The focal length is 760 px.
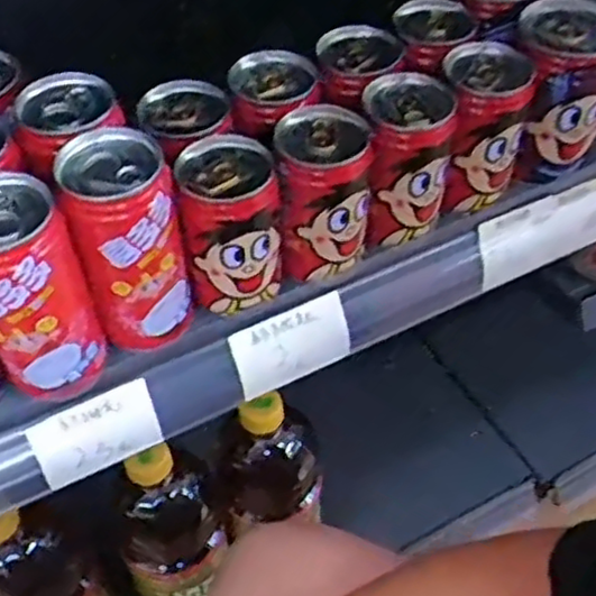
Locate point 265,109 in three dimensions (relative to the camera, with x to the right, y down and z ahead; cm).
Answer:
(-1.8, -10.3, 41.9)

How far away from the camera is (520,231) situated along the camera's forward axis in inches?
19.31

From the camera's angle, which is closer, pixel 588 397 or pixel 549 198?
pixel 549 198

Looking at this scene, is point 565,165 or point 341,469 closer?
point 565,165

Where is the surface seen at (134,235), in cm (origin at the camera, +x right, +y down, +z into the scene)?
(-7.4, -2.8, 34.3)

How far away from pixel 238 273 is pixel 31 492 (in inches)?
6.32

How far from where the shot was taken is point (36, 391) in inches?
14.95

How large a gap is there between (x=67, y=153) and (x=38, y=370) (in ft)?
0.35

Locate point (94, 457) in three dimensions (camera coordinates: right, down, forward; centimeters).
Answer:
(-10.9, 8.6, 40.3)

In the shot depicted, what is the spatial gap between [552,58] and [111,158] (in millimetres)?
256

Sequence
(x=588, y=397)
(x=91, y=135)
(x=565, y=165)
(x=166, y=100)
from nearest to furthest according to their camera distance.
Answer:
(x=91, y=135) → (x=166, y=100) → (x=565, y=165) → (x=588, y=397)

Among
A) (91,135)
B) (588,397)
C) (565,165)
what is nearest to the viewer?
(91,135)

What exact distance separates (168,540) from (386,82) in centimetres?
35.3

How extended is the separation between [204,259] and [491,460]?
558 millimetres

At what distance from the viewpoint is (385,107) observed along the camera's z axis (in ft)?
1.36

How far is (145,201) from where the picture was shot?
337mm

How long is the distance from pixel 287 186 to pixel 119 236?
9.5 centimetres

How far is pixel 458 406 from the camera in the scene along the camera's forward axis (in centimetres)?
81.2

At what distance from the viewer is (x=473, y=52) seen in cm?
46.1

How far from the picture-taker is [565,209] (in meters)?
0.50

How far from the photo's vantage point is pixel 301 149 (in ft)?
1.29

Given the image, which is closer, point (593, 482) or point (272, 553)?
point (272, 553)

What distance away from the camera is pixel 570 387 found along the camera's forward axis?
2.601 feet
